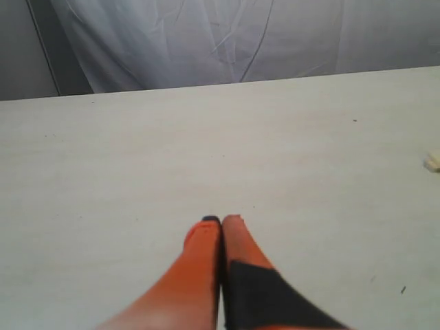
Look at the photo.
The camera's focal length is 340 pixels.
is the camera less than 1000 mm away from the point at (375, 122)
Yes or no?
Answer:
yes
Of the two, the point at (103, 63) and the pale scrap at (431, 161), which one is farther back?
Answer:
point at (103, 63)
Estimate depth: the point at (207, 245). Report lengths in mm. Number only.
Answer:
93
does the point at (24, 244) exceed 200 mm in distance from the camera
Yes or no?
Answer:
yes
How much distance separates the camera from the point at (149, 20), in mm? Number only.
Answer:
761
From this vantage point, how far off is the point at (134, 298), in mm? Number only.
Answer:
287
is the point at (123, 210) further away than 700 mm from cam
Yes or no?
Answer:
no
